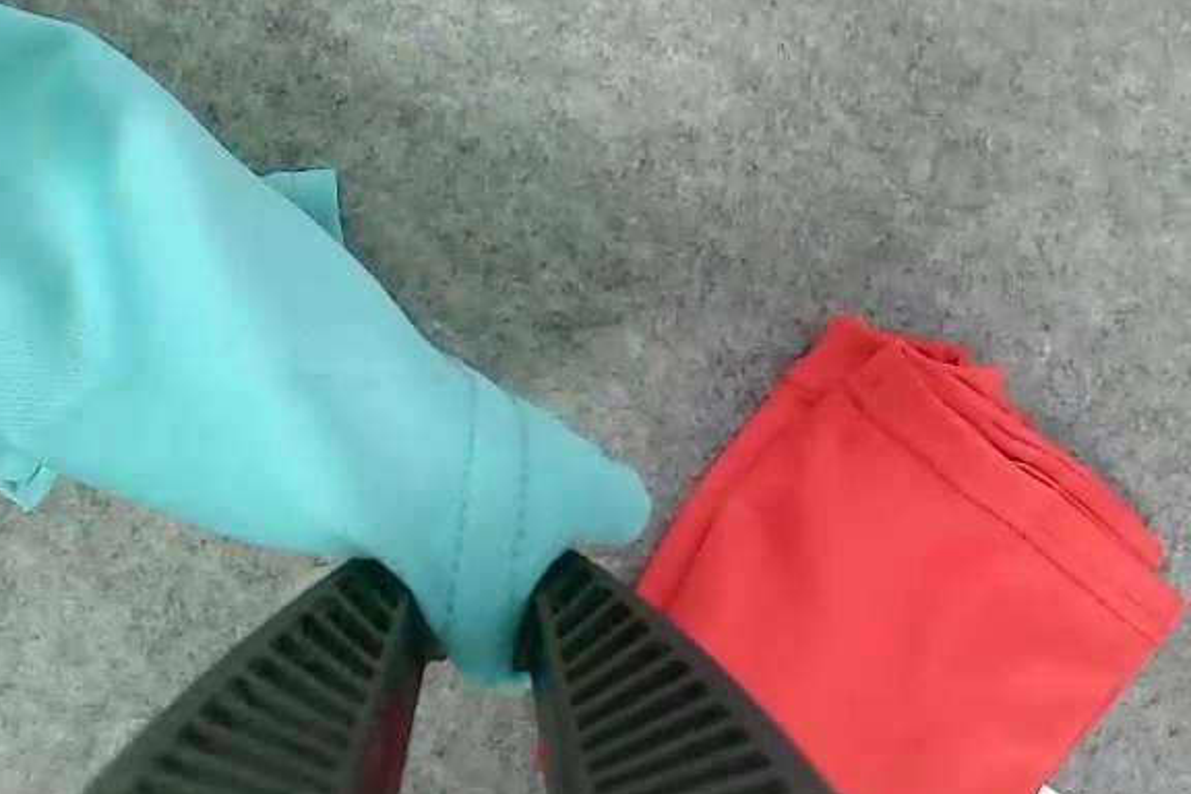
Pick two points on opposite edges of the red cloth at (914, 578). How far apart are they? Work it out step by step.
Real size ≈ 14.9 cm
Endpoints: (751, 420), (1079, 739)
Size in pixels = √((1079 - 751)² + (739 - 420)²) = 458 px
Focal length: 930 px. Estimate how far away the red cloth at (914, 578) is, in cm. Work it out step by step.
Distance from the camera = focal length · real size / size in pixels = 930 · 14.9 / 458 = 30.3 cm
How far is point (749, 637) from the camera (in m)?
0.279
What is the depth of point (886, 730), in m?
0.299
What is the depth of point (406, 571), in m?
0.126
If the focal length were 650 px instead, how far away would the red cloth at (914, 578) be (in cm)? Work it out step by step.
Distance from the camera = focal length · real size / size in pixels = 650 · 14.9 / 458 = 21.1 cm
